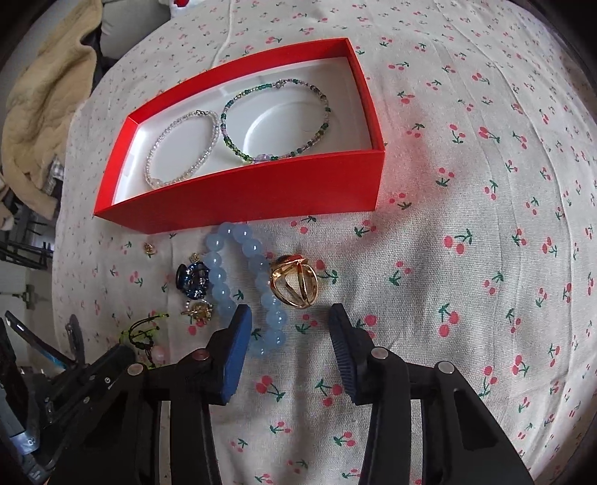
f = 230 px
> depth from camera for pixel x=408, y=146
113 millimetres.
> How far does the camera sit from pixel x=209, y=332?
127 millimetres.
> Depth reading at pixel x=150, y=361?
136 millimetres.
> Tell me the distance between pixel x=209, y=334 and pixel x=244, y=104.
136 millimetres.
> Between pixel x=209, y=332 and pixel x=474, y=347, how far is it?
150 millimetres.
